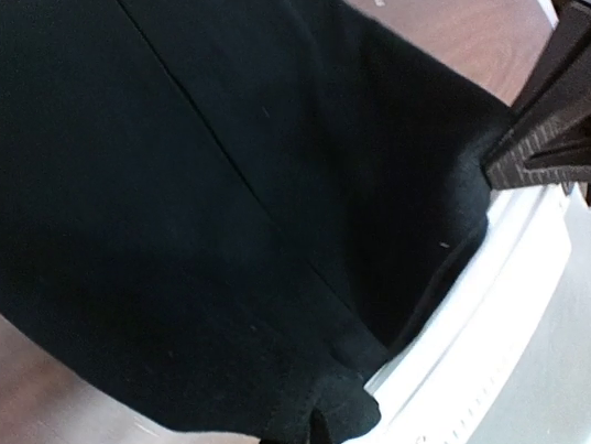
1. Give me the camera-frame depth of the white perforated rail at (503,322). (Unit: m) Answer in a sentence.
I'd say 0.266 m.
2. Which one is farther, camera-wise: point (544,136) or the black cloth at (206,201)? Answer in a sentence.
The black cloth at (206,201) is farther.
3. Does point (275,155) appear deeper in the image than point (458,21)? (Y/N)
N.
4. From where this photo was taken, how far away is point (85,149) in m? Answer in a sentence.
It's 0.142 m away.
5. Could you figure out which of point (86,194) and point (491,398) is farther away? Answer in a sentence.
Point (491,398) is the farther one.
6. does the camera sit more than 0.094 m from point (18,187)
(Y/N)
Y.
